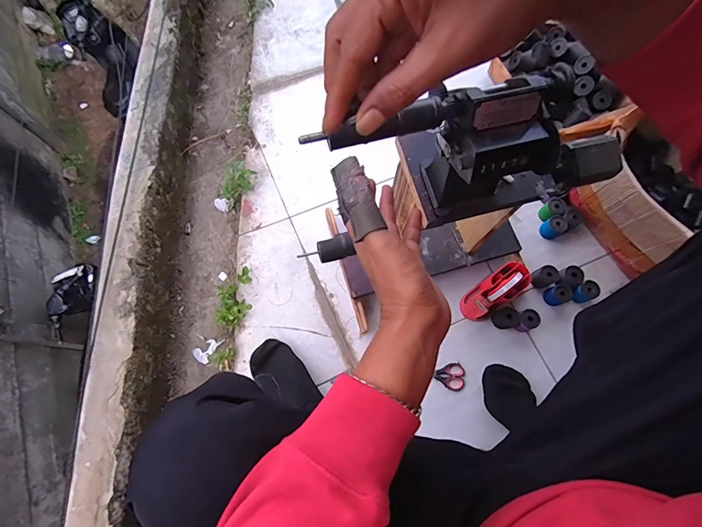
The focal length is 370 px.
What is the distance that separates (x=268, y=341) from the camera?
2.663ft

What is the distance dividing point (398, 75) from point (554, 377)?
823 millimetres

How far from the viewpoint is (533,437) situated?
0.457 meters

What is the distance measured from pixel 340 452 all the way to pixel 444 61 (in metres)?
0.263

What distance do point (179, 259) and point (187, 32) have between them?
63.9cm

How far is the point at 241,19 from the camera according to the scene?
1.184 meters

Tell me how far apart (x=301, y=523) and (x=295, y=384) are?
1.781 ft

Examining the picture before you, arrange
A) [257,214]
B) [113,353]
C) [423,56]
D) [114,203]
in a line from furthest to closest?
[257,214] → [114,203] → [113,353] → [423,56]

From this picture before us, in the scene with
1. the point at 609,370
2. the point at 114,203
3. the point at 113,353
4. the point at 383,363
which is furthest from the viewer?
the point at 114,203

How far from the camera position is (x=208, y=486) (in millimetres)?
293

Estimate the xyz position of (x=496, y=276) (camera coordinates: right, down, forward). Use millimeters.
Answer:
(319, 29, 813)

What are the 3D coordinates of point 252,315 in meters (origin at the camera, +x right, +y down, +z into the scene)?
(-0.226, 0.119, 0.851)

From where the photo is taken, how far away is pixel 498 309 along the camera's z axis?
0.868 m

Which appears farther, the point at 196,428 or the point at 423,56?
the point at 196,428

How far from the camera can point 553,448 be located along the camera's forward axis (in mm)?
425

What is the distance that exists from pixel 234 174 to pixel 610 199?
2.795 feet

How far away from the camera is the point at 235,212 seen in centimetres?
96.8

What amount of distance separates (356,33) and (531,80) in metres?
0.235

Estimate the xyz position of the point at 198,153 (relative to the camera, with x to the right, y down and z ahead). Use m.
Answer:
(-0.423, -0.304, 1.030)

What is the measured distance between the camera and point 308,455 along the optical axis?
0.262 metres

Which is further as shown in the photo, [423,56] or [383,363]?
[383,363]

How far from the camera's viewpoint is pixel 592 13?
0.676 ft
